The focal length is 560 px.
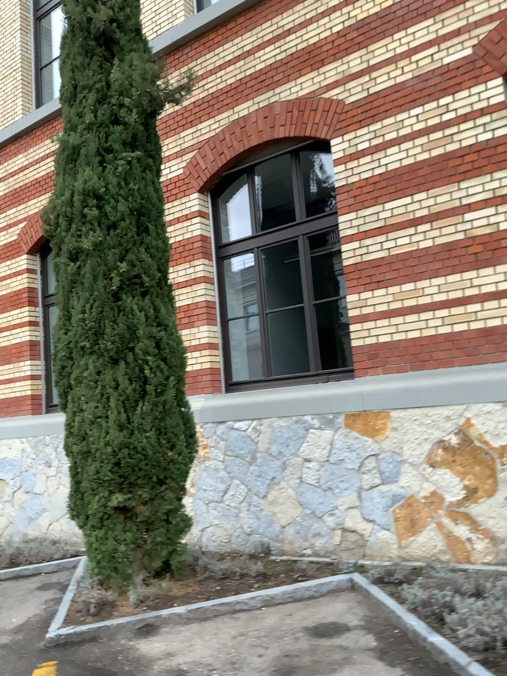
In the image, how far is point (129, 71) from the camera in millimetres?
4762

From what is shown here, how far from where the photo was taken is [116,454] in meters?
4.47

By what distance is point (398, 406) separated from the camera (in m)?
4.66

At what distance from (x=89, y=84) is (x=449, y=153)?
123 inches

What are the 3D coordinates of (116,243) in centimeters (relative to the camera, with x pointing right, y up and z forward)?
(-112, 72, 461)

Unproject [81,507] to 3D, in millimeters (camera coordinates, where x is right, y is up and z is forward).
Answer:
(-1370, -1417, 4504)

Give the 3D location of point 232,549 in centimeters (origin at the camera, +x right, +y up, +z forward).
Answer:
(-18, -192, 493)

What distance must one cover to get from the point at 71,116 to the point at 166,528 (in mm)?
3615

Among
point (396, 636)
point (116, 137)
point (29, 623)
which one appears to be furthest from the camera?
point (116, 137)

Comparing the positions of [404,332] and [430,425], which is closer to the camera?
[430,425]

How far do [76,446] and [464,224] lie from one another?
3.69 m

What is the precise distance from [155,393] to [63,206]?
1750 millimetres

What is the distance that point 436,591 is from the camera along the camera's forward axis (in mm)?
3490

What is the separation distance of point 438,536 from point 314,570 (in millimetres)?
1038

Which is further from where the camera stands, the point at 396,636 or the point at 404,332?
the point at 404,332

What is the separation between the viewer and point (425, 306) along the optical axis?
4.88 m

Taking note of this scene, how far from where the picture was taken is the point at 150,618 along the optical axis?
4.12 m

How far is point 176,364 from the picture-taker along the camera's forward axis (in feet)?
15.5

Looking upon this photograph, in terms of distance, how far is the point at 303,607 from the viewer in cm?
402

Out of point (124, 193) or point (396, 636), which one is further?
point (124, 193)

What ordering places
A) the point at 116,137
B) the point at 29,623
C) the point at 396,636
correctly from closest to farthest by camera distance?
the point at 396,636 < the point at 29,623 < the point at 116,137

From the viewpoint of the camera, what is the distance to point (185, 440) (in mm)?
4809

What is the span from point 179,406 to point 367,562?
1.97 meters
